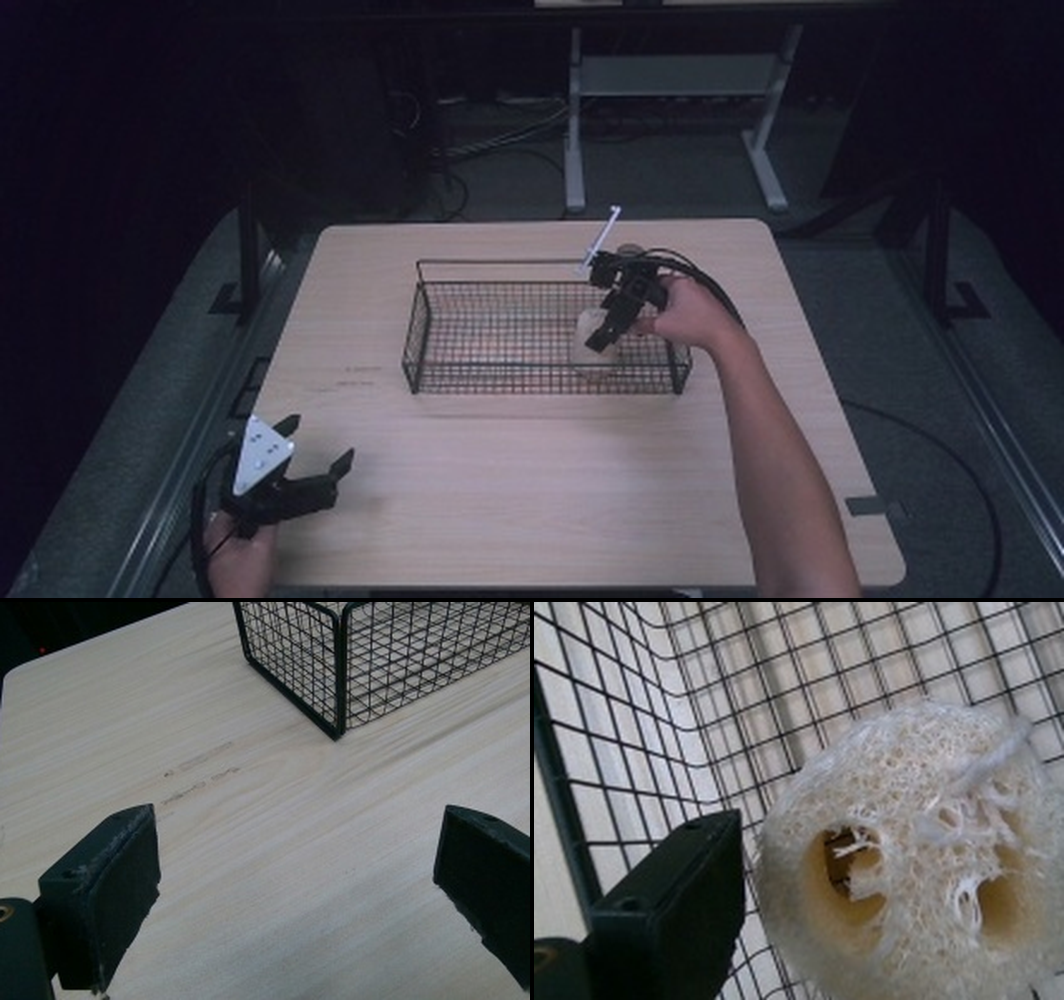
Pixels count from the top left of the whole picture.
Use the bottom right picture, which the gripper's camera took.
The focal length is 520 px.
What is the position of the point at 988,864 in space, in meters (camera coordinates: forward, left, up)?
(0.089, -0.034, -0.011)

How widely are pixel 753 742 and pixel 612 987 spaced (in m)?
0.122

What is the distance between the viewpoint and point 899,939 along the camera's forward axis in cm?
9.3

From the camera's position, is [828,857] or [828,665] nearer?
[828,857]

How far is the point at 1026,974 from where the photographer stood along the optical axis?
9.1cm

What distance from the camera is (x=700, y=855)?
8.4cm

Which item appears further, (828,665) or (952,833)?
(828,665)

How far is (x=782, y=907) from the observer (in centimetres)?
9.9

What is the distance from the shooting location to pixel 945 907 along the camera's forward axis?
9.1 centimetres

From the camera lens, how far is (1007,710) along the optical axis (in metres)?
0.166

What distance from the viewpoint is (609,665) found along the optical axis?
0.645ft

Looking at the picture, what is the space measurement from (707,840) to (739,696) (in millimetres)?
107

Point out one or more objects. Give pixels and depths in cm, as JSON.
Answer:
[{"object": "loofah slice", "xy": [928, 859], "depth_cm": 9.0}]

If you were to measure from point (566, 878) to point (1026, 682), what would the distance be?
0.565ft

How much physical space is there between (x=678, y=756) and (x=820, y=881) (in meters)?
0.106

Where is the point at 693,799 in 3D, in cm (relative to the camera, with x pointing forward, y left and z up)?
(18.4, 3.5, 0.0)

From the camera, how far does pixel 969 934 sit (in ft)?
0.298
